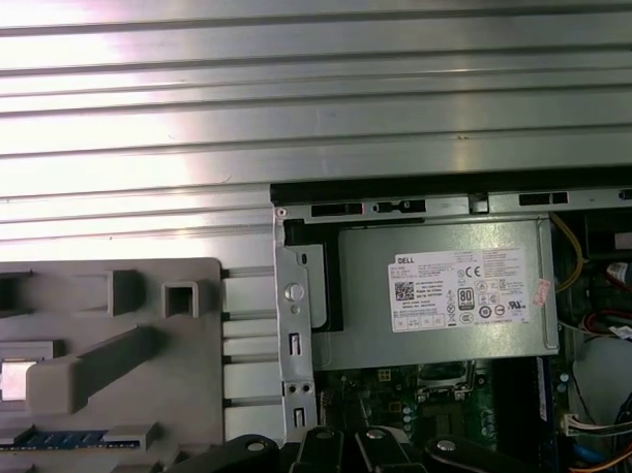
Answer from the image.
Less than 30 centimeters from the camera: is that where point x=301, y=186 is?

yes

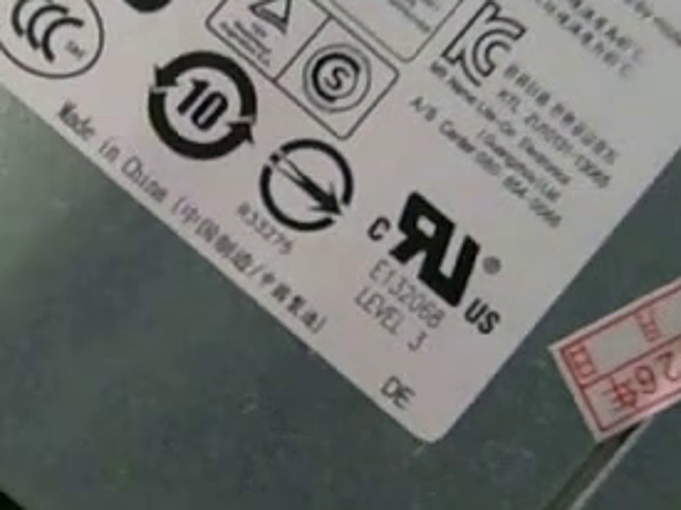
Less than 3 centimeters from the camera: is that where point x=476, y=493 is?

no

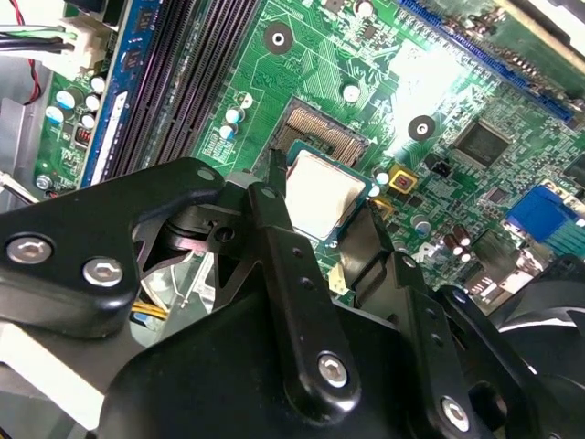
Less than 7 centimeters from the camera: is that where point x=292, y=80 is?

no

